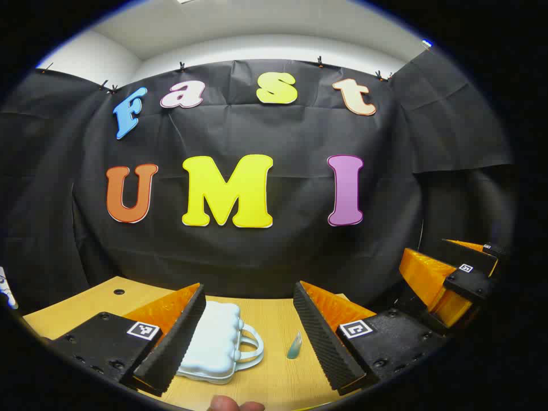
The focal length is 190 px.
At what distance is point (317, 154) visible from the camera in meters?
0.625

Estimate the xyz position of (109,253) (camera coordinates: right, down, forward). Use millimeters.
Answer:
(-725, 248, 527)

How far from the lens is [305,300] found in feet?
0.347

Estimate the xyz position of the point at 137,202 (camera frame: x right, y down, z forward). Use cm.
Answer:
(-51.7, -1.3, 54.9)

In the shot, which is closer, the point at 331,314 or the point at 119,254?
the point at 331,314

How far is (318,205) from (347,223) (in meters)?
0.137

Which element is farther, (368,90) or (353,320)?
(368,90)

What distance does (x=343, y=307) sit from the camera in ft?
0.291

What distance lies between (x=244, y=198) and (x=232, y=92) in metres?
0.512

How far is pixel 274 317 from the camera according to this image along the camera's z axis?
477 millimetres

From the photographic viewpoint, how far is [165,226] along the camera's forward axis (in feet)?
1.839

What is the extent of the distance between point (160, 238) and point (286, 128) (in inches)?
25.78

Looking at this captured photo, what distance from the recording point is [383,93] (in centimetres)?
65.1

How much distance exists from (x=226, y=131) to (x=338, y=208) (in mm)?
506

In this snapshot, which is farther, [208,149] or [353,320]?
[208,149]

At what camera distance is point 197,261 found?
0.569 meters

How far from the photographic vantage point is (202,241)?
0.570 meters
